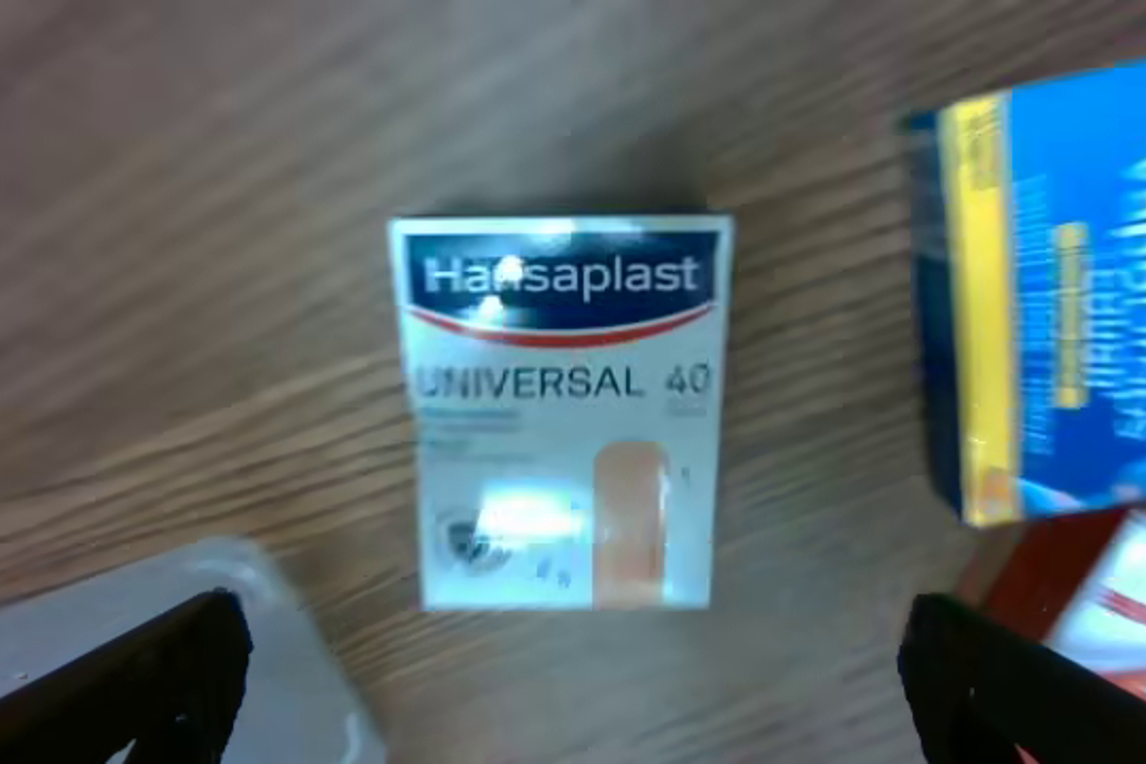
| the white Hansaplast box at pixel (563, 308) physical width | 7.6 centimeters |
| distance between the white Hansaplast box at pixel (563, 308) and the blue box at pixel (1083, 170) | 12.4 centimeters |
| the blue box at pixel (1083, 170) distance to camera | 15.7 centimeters |
